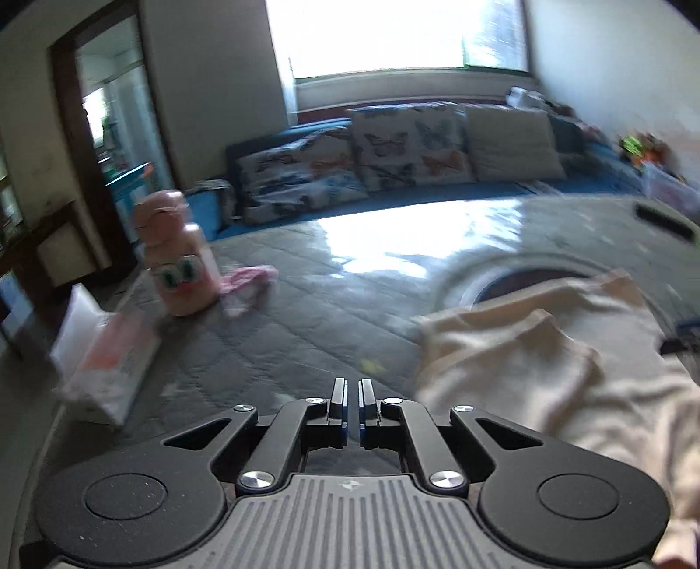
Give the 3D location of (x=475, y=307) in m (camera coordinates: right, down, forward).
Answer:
(0.125, 0.000, 0.315)

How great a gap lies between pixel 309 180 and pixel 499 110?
1.151 metres

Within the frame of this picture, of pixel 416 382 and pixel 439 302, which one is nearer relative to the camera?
pixel 416 382

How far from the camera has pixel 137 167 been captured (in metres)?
2.610

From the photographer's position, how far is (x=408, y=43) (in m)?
1.924

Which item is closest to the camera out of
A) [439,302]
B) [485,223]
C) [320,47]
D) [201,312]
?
[439,302]

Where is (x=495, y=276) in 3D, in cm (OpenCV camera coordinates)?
(16.4, -3.6, 35.1)

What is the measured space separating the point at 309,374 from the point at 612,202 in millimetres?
684

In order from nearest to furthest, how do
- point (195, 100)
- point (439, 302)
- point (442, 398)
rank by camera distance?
point (442, 398) → point (439, 302) → point (195, 100)

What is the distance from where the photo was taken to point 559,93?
178.5cm

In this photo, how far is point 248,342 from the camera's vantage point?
1.047ft

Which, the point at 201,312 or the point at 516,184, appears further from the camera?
the point at 516,184

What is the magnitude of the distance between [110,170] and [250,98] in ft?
7.661

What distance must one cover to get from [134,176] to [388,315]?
342.6 centimetres

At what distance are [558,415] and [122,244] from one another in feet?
9.121

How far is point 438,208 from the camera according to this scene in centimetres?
51.9

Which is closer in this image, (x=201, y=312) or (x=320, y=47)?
(x=201, y=312)

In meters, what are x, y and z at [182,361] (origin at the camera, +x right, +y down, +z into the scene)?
(-0.180, 0.057, 0.307)

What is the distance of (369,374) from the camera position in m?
0.267

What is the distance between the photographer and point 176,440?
0.072 meters

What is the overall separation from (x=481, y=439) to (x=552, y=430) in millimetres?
175

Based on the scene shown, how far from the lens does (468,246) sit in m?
0.410

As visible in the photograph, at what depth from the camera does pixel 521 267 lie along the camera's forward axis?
358 millimetres
